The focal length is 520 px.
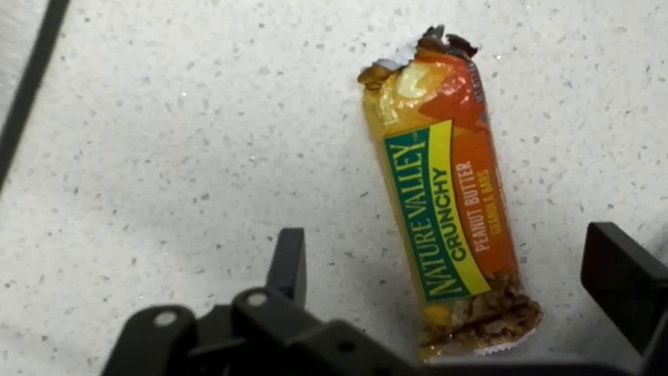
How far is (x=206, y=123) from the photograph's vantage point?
0.21 m

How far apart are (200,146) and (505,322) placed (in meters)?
0.14

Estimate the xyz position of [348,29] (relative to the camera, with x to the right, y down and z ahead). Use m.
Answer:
(0.006, -0.060, 0.197)

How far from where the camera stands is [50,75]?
20.2 centimetres

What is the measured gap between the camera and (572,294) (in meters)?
0.22

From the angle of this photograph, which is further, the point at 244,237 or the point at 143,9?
the point at 244,237

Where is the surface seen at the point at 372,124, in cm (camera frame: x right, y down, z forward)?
(1.4, -2.3, 19.1)

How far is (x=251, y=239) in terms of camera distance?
0.22 metres

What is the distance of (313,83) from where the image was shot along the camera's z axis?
0.662ft

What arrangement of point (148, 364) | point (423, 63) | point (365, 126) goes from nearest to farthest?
point (148, 364)
point (423, 63)
point (365, 126)

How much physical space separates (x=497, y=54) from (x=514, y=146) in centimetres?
3.7

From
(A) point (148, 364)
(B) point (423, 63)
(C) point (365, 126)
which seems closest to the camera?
(A) point (148, 364)

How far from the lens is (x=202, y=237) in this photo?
0.711 feet

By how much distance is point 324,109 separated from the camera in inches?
8.03

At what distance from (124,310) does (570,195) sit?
0.19 metres

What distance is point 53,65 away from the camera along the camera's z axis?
0.659 feet

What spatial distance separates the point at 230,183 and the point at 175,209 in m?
0.03

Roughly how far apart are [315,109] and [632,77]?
0.12 metres

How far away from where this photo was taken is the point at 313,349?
0.292ft

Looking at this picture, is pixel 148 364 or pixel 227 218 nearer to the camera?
pixel 148 364

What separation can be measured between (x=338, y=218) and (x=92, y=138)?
4.05 inches

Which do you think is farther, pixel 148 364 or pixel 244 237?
pixel 244 237

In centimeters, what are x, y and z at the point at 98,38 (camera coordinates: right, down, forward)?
(-8.9, -5.6, 19.9)
